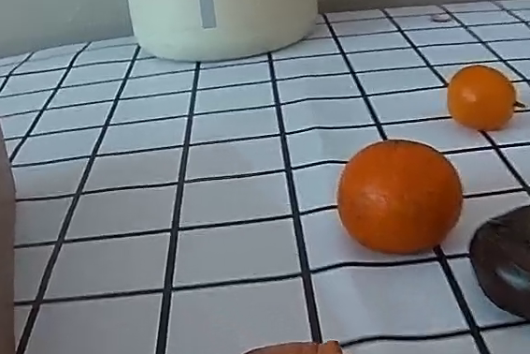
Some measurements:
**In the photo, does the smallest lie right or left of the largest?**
right

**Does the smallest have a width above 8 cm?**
no

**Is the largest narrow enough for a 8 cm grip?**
yes

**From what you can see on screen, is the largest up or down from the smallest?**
down

